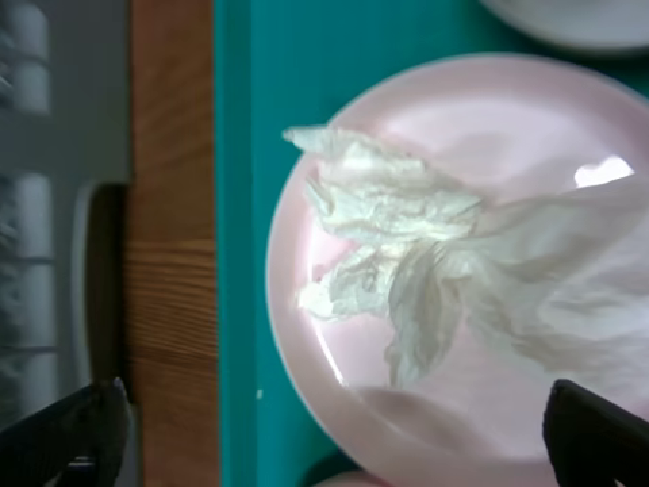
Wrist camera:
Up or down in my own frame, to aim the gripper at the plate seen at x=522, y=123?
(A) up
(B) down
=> A
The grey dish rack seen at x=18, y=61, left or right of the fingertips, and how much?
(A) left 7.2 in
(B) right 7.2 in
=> A
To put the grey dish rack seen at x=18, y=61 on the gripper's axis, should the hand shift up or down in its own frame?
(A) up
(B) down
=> A
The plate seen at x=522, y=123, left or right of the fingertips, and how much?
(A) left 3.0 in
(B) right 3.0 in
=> B
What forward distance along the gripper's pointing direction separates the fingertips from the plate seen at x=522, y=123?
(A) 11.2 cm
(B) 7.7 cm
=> A
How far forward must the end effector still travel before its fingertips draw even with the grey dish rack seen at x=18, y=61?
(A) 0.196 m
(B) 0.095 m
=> A
